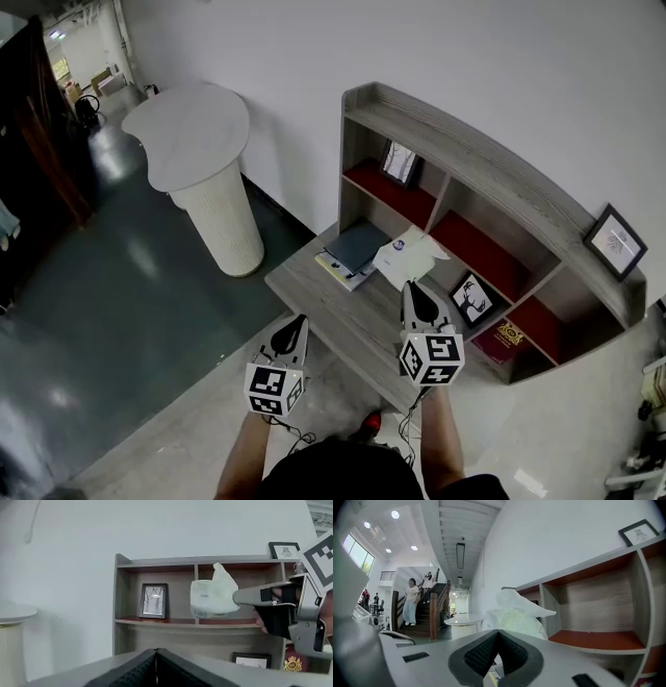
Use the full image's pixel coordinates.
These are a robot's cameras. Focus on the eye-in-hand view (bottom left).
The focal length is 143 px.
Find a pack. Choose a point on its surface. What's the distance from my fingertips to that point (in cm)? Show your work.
Where the fingertips would meet: at (160, 641), depth ≈ 11.0 cm
Pack: at (213, 594), depth ≈ 27.0 cm
Forward = object depth − fingertip depth = 27.0 − 11.0 = 16.0 cm
Right of the fingertips ≈ 11.7 cm
Down from the fingertips ≈ -1.5 cm
Total distance = √(forward² + right² + down²) = √(16.0² + 11.7² + (-1.5)²) = 19.9 cm
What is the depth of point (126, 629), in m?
0.607
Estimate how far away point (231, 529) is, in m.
0.579
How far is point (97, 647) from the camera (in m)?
0.676
